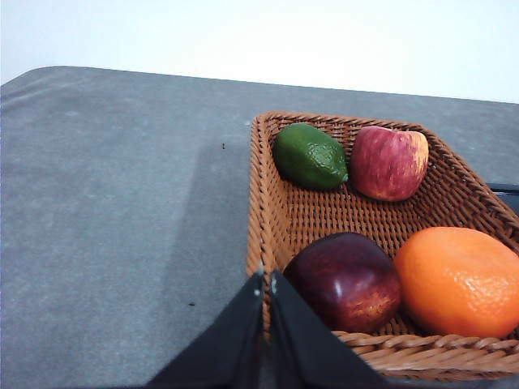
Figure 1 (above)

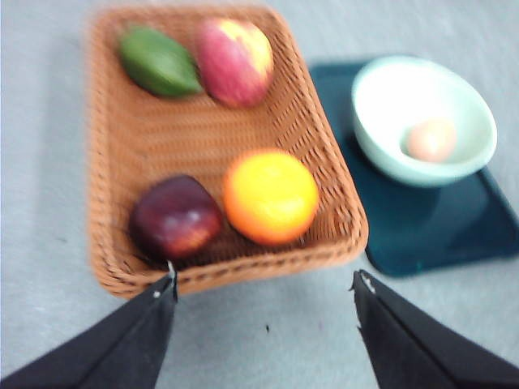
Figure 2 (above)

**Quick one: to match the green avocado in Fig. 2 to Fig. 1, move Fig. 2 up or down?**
down

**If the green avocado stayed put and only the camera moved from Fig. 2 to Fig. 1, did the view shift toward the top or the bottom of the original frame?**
the top

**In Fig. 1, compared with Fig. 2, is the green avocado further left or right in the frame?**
right

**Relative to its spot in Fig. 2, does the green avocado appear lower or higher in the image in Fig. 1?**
lower

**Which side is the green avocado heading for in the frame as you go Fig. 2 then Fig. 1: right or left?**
right

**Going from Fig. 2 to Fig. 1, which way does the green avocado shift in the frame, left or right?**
right

